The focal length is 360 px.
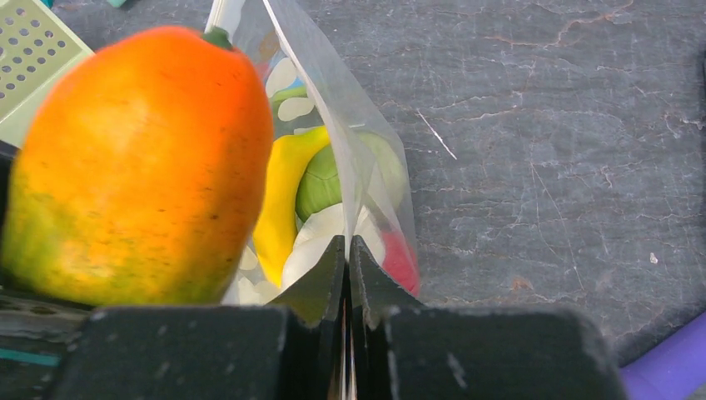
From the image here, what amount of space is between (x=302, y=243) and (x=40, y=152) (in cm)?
20.2

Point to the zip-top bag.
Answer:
[360, 142]

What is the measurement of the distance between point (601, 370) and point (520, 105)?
1.303ft

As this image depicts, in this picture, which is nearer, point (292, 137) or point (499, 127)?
point (292, 137)

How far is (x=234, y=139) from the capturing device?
8.3 centimetres

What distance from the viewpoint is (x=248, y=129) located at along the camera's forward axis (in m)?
0.086

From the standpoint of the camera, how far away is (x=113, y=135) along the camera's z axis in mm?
73

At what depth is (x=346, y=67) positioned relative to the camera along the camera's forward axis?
0.403 meters

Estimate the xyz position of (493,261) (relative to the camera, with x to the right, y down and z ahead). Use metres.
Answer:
(0.134, 0.057, 0.339)

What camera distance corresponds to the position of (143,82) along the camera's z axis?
2.91 inches

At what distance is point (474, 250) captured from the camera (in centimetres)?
34.3

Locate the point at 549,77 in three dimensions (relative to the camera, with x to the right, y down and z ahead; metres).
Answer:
(0.212, -0.132, 0.382)

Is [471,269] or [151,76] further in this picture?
[471,269]

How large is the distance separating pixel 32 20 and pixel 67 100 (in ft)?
1.470

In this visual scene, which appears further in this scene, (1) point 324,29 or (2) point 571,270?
(1) point 324,29

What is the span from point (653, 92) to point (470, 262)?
265mm

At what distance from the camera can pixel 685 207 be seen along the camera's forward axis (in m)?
0.338

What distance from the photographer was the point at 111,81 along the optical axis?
74mm
